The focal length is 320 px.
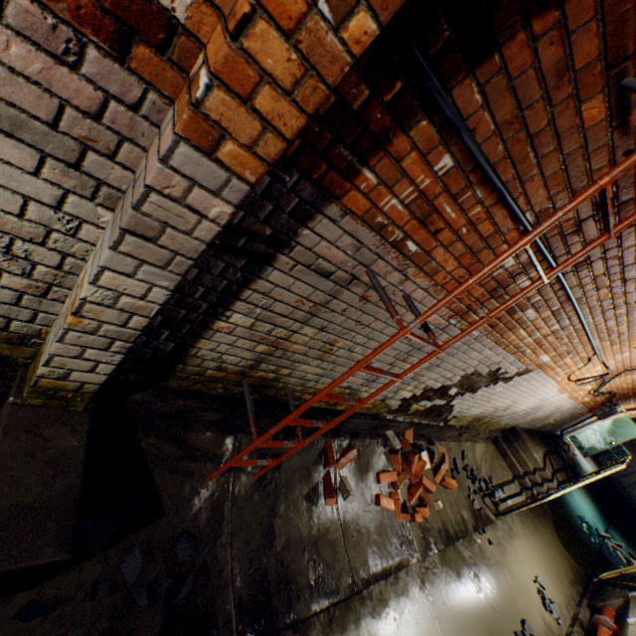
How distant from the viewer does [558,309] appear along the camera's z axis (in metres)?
2.98

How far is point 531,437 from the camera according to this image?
798 cm

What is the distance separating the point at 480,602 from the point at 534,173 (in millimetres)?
5241

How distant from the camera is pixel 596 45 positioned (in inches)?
43.8

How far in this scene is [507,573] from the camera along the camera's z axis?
16.6 ft

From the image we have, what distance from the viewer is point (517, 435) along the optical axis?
7.32 m

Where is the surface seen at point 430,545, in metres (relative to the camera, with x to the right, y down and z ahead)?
(1.42, 2.86, 4.00)

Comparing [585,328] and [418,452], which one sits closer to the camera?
[585,328]

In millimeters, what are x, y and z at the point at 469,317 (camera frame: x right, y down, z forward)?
(1270, -4, 2664)

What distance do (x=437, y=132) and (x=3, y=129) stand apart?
57.8 inches

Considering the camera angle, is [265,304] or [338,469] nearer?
[265,304]

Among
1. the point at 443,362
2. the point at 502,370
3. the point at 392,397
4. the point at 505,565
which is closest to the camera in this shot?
the point at 443,362

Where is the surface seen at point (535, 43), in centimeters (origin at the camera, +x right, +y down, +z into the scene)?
(74, -94, 109)

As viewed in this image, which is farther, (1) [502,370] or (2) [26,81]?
(1) [502,370]

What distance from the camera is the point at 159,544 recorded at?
2.02 meters

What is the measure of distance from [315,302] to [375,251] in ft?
1.54

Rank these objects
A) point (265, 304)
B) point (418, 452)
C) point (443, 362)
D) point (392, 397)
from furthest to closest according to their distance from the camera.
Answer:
point (418, 452)
point (392, 397)
point (443, 362)
point (265, 304)

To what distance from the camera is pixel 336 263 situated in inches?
68.5

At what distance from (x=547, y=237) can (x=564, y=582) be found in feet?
26.4

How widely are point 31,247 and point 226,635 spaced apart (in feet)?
8.10

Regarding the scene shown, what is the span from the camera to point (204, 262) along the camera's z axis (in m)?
1.49

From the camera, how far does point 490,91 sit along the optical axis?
1204 millimetres

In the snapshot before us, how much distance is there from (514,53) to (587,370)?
580cm
